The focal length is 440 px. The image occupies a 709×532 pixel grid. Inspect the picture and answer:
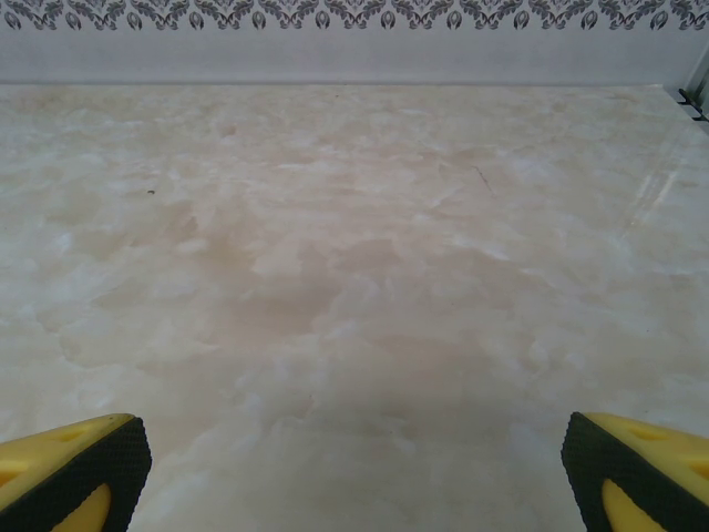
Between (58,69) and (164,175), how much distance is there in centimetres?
24.8

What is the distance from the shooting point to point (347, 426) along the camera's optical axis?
0.181 metres

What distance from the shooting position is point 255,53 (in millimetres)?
418

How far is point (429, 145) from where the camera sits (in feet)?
1.071

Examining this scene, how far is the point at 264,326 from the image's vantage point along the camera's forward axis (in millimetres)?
216

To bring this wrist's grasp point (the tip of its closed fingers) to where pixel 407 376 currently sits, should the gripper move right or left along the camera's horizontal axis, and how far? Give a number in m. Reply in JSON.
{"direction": "right", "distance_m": 0.023}

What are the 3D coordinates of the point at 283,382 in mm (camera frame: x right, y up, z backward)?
(-32, -50, -195)

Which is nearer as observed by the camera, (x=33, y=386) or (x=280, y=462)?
(x=280, y=462)

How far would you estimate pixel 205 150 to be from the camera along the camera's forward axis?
0.328 meters

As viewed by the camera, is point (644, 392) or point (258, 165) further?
point (258, 165)

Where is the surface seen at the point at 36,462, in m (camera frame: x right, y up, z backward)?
(-0.052, -0.031, -0.070)

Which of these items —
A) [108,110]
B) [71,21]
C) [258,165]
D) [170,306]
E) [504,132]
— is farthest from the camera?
[71,21]

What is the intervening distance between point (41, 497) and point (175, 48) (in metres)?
0.451

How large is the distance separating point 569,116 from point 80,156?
0.386 metres

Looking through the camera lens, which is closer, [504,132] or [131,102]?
[504,132]

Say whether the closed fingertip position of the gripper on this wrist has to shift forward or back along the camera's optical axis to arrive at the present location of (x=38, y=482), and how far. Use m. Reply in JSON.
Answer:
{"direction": "back", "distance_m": 0.028}

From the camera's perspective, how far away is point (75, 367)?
20.1 centimetres

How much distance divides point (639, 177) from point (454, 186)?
5.08 inches

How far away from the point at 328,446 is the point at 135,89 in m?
0.382

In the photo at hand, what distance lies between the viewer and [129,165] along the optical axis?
0.315m

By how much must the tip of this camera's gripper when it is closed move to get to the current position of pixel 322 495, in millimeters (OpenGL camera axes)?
(-13, -49, -69)

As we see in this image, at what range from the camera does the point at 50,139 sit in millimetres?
344

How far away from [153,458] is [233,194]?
172 mm

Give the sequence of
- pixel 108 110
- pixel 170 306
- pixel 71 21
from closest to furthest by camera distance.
pixel 170 306, pixel 108 110, pixel 71 21

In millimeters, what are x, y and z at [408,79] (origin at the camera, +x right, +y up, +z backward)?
(52, 185, -419)

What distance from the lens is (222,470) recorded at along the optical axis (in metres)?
0.169

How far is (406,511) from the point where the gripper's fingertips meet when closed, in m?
0.086
